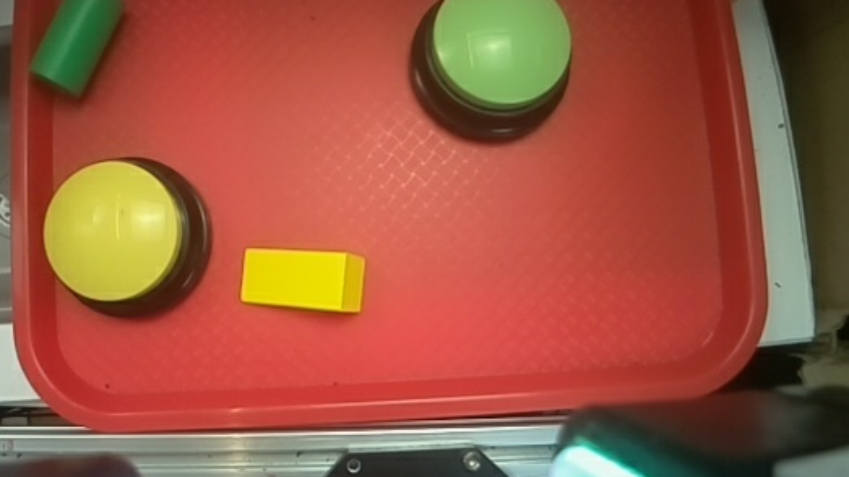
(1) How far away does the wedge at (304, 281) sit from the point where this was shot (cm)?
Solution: 27.8
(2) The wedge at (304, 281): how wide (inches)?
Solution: 1.2
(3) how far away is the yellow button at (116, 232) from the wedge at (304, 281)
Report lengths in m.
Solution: 0.097
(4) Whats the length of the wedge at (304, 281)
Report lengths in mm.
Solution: 65
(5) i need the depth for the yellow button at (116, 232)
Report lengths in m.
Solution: 0.264
